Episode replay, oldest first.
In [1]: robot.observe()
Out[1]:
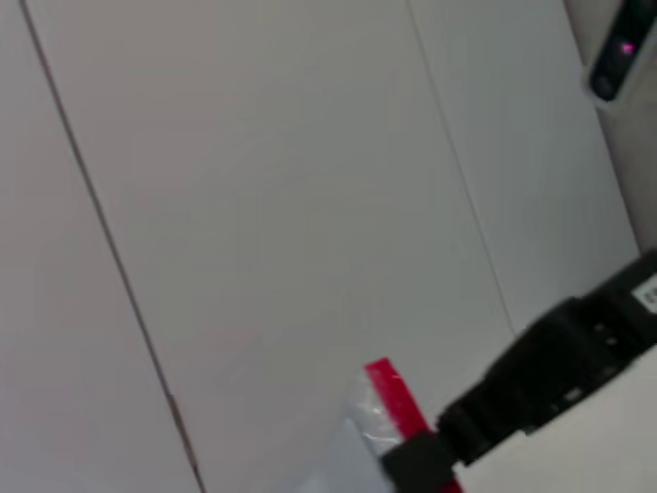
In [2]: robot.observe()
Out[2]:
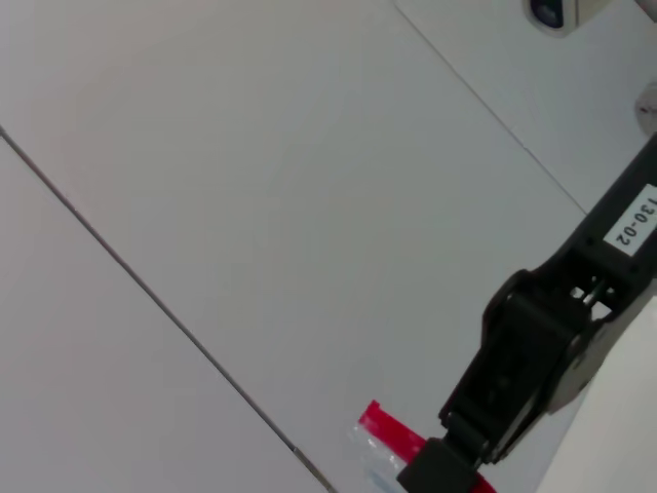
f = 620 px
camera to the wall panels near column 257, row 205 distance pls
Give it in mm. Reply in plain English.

Close to 455 millimetres.

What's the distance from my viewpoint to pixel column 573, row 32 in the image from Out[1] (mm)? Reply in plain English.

Somewhere near 740 millimetres.

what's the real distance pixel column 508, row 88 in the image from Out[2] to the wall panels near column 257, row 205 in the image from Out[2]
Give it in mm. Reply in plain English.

Looks like 300 millimetres.

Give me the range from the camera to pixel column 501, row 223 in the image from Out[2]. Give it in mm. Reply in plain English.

Its depth is about 545 millimetres.

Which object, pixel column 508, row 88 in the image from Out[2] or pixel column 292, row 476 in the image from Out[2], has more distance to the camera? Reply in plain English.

Pixel column 508, row 88 in the image from Out[2] is more distant.

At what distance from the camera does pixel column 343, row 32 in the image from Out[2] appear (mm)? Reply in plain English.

It's roughly 544 millimetres from the lens.

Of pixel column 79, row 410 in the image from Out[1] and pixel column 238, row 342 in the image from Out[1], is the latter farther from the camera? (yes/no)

Yes

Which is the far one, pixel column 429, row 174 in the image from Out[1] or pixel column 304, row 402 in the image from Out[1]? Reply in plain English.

Pixel column 429, row 174 in the image from Out[1] sits farther back.

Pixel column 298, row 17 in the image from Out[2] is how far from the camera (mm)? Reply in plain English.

I'd estimate 529 millimetres.

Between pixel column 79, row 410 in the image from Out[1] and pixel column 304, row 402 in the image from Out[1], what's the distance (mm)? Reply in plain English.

159 millimetres or so.

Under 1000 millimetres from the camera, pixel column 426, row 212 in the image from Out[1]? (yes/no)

Yes

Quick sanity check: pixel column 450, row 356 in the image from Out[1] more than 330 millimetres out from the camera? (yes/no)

Yes

